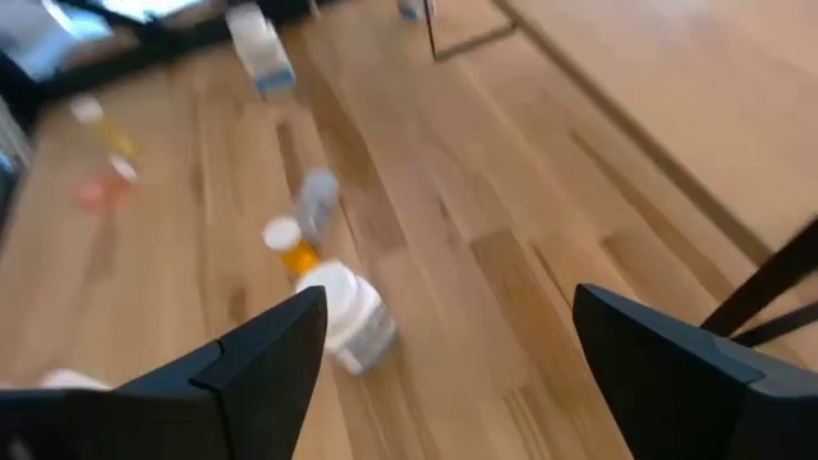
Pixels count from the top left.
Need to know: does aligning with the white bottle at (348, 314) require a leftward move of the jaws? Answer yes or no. Yes.
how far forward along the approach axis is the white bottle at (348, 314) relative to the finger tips ~0.111 metres.
